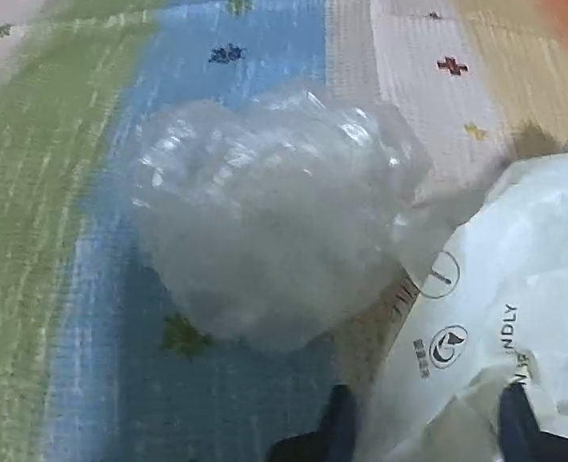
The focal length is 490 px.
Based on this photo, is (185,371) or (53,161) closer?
(185,371)

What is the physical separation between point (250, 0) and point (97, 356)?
0.849 feet

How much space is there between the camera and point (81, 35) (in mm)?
304

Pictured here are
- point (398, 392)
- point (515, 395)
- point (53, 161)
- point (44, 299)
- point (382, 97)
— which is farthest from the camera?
point (382, 97)

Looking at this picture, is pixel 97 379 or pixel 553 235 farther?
pixel 97 379

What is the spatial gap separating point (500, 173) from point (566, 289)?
127 millimetres

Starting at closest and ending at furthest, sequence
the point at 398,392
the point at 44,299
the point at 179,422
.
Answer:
the point at 398,392, the point at 179,422, the point at 44,299

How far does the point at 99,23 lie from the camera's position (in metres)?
0.313

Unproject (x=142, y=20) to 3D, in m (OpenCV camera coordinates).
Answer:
(-0.107, -0.145, 0.313)

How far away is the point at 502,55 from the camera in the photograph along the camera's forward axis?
11.87 inches

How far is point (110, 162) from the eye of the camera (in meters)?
0.234

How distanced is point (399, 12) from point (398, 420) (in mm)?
295

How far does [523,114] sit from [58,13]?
1.124 feet

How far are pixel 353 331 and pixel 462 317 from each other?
0.215 feet

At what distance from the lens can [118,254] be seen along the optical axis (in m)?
0.203

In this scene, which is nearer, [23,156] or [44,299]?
[44,299]

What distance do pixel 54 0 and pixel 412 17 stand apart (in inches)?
11.12

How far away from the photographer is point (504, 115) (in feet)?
0.868

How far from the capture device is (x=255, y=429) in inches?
6.36

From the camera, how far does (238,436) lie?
0.526 ft

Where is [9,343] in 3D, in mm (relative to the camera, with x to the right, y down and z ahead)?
(-118, 41, 178)

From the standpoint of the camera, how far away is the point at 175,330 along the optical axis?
183 mm

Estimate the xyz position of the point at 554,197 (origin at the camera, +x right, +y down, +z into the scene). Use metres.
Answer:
(0.082, -0.012, 0.135)
